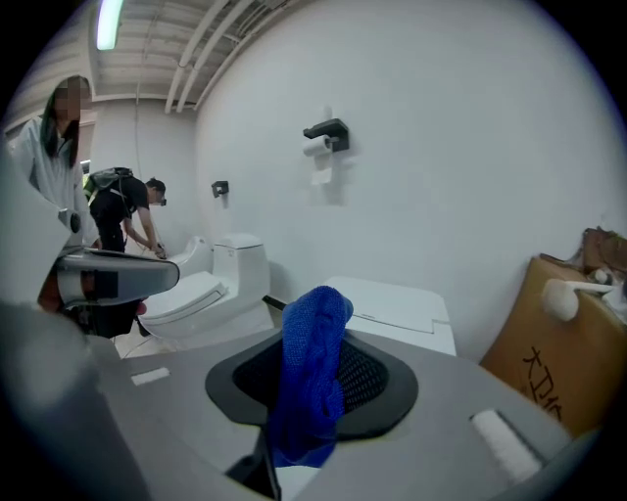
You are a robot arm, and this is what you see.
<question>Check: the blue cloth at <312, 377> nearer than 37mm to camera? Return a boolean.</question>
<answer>false</answer>
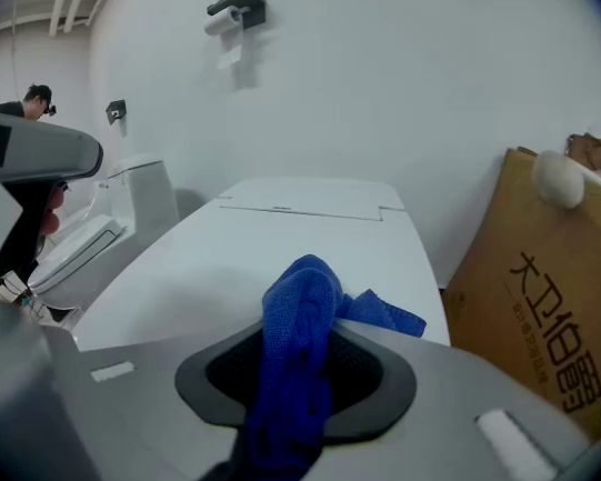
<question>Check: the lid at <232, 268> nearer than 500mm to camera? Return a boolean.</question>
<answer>true</answer>
